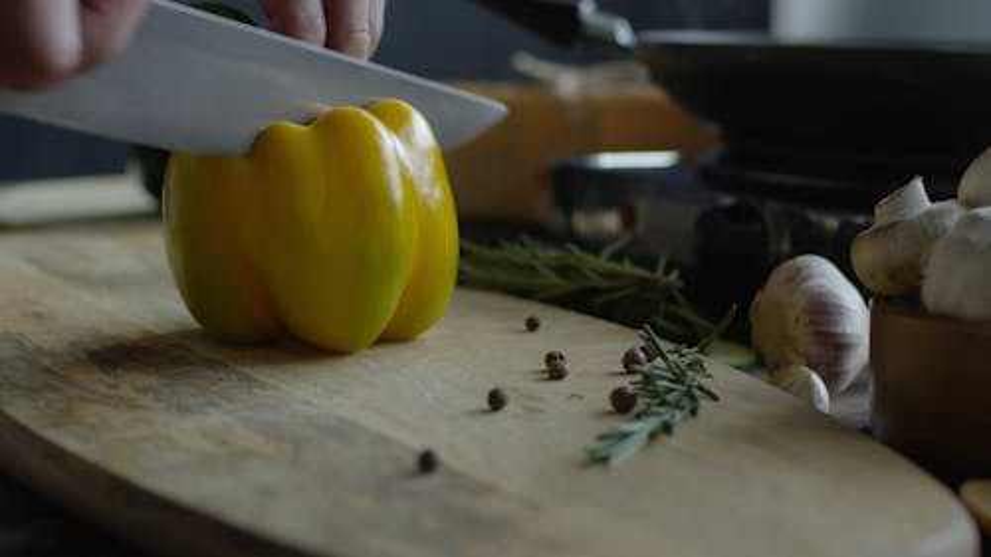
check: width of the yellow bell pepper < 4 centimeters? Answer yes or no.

no

